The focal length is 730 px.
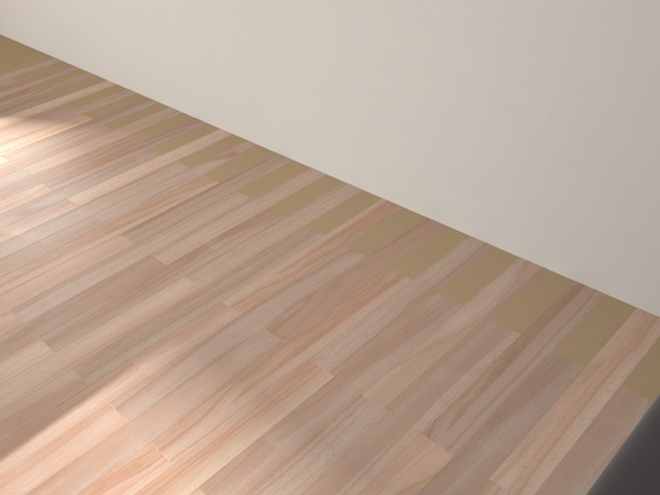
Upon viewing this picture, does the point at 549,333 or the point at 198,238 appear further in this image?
the point at 198,238

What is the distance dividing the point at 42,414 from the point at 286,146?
1.32 m

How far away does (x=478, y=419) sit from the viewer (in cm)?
167

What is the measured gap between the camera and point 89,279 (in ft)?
7.03

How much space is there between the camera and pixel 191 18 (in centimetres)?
273

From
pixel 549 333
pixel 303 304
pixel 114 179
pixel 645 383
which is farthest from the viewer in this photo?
pixel 114 179

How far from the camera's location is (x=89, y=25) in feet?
10.8

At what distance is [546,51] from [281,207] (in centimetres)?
101

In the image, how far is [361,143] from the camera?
2.39 meters

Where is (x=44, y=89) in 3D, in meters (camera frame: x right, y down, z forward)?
(-1.36, -0.75, 3.37)

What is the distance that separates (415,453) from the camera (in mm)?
1603

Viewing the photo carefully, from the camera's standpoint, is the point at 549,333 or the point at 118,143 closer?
the point at 549,333

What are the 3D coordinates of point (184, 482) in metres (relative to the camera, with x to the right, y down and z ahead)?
(-0.30, 0.49, 1.56)

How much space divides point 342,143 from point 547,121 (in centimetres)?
78

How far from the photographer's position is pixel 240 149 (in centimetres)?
277

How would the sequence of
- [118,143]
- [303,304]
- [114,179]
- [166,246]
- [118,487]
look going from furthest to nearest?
[118,143] > [114,179] > [166,246] > [303,304] > [118,487]

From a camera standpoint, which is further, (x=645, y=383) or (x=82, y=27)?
(x=82, y=27)

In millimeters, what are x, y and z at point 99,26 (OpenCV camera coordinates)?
(-1058, -1015, 3243)

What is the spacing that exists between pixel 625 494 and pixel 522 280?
52.8 inches

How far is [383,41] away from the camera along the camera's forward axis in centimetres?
212

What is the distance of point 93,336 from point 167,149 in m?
1.05

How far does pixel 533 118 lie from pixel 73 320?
134 centimetres

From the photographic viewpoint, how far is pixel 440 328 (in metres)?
1.91
